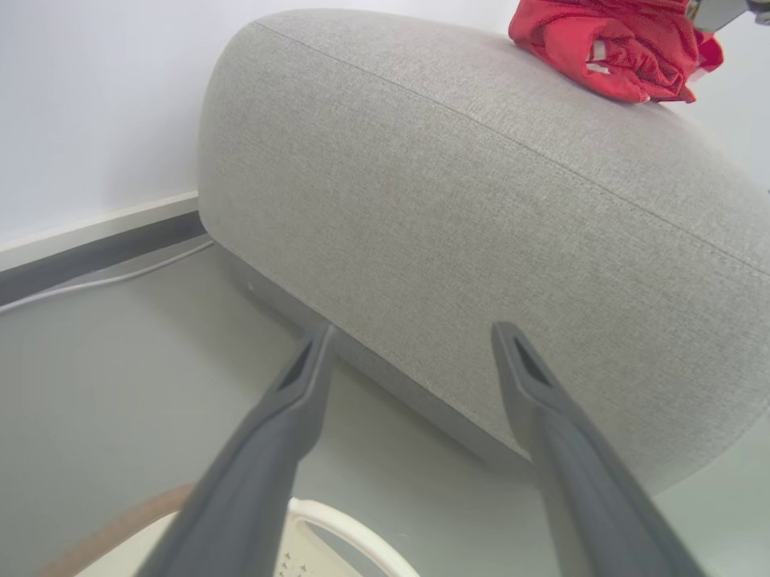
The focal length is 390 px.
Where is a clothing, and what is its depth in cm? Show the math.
Location: (611, 40)
Opposite edges: (528, 51), (722, 51)
Apparent size = 722 - 528 = 194 px
Real size ≈ 18.7 cm
Depth = focal length · real size / apparent size = 390 · 18.7 / 194 = 37.6 cm
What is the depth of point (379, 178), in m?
0.302
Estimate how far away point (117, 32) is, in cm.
37.9
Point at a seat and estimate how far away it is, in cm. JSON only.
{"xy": [468, 201], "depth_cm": 28.0}
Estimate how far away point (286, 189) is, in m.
0.347
